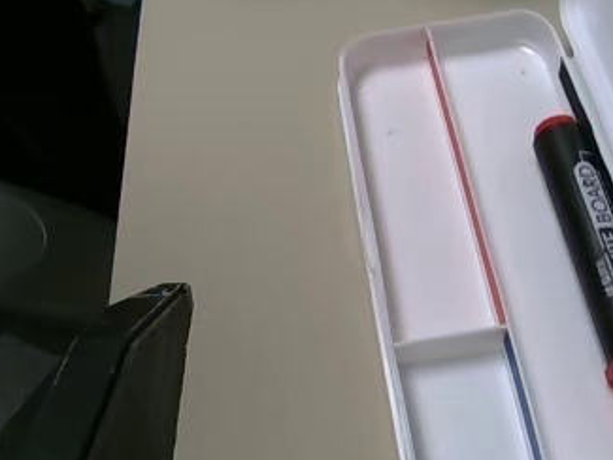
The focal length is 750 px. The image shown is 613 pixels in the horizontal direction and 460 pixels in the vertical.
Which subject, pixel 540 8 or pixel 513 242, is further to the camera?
pixel 540 8

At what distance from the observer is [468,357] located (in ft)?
0.749

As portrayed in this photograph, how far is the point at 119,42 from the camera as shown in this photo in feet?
4.647

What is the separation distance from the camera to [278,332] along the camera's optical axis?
24.7 centimetres

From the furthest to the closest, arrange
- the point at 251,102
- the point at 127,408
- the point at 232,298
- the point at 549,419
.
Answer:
the point at 251,102 > the point at 232,298 > the point at 549,419 > the point at 127,408

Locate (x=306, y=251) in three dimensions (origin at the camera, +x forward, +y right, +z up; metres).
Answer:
(0.263, 0.000, -0.008)

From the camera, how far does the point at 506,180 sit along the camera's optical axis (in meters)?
0.263

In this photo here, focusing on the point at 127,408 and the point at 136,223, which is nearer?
the point at 127,408

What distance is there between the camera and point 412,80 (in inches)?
11.70

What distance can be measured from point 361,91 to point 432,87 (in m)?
0.028

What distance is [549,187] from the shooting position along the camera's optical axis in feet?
0.823

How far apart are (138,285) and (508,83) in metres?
0.159

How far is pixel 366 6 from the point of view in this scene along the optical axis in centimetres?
32.5

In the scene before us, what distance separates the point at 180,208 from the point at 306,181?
4.8 centimetres

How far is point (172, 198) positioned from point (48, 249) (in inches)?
8.11

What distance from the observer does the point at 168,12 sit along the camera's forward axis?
1.114 ft

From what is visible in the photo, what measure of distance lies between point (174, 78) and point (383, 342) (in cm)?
15.3

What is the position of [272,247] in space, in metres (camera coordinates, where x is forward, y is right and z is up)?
(0.266, -0.012, -0.007)

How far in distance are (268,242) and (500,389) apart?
9.6 cm

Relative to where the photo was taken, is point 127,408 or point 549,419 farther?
point 549,419

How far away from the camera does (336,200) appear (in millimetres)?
273

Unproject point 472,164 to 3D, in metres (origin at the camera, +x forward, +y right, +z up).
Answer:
(0.269, 0.060, 0.023)

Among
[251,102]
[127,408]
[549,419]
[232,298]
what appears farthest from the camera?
[251,102]
